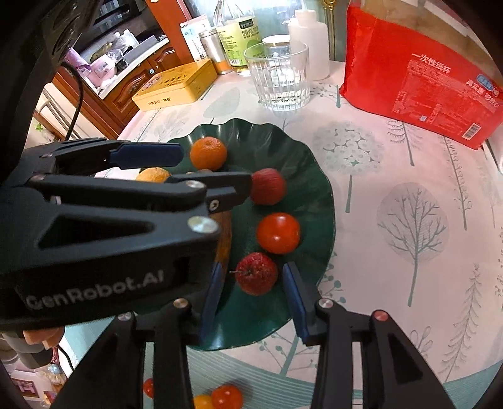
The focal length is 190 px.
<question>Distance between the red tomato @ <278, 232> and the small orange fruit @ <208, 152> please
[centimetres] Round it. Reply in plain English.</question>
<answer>Roughly 11 cm in a straight line.</answer>
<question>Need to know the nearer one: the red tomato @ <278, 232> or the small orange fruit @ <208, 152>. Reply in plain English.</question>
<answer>Going with the red tomato.</answer>
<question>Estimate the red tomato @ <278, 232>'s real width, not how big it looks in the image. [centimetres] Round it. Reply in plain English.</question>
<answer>4 cm or so.</answer>
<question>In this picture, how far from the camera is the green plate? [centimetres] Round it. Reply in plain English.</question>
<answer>Its depth is about 14 cm.</answer>
